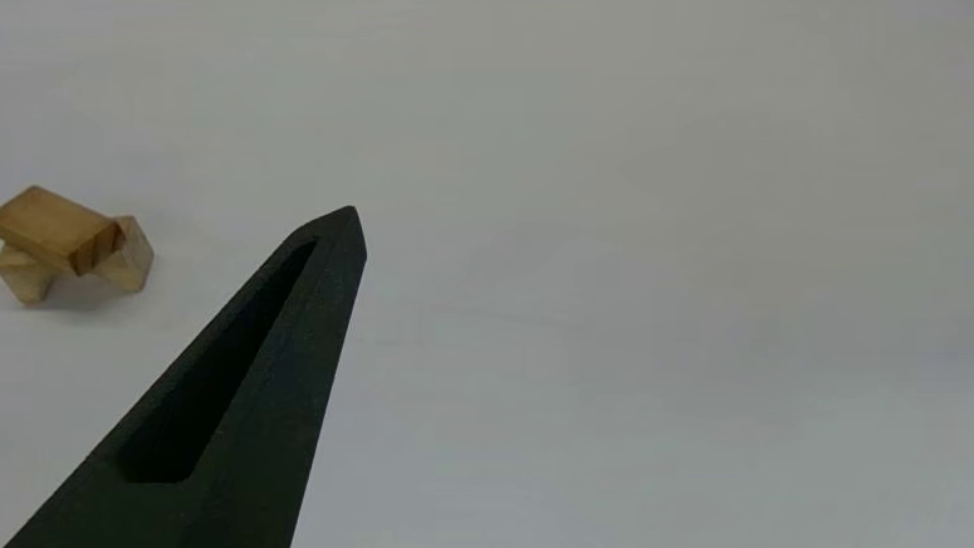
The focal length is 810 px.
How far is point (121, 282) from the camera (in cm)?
40.3
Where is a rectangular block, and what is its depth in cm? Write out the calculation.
Location: (39, 223)
Opposite edges: (39, 259), (65, 199)
Size in pixels = √((65 - 39)² + (259 - 199)²) = 65 px
Real size ≈ 3.1 cm
Distance = focal length · real size / size in pixels = 810 · 3.1 / 65 = 38.6 cm
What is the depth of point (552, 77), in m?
0.556
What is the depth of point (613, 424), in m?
0.352
